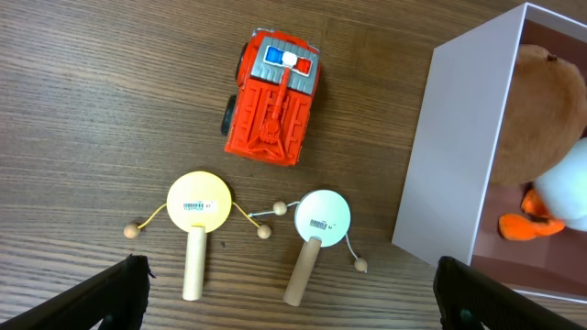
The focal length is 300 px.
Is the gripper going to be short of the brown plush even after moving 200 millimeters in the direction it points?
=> No
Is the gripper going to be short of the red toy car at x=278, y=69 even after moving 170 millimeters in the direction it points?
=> No
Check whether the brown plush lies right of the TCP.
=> Yes
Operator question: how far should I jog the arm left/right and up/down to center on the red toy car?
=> 9 millimeters left; 44 millimeters up
